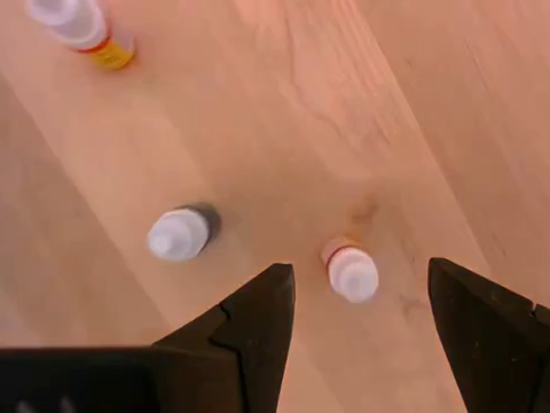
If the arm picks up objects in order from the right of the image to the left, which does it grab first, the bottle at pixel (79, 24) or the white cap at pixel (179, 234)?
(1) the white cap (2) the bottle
1
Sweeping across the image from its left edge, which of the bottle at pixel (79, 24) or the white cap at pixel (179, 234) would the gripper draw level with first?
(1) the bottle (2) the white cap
1
